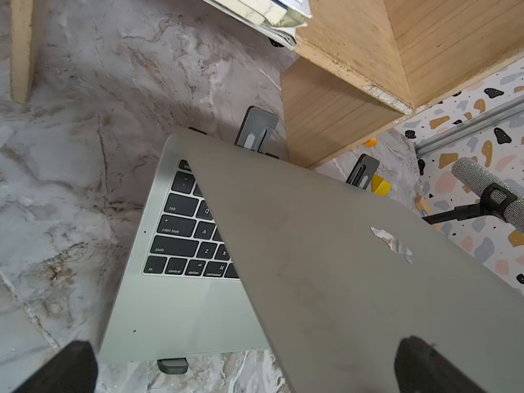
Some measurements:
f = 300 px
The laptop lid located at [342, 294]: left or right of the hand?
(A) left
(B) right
(B)

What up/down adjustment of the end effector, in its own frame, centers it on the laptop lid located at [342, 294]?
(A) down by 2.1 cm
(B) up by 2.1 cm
(A)

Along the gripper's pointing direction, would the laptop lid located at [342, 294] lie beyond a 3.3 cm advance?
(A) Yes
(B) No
(A)

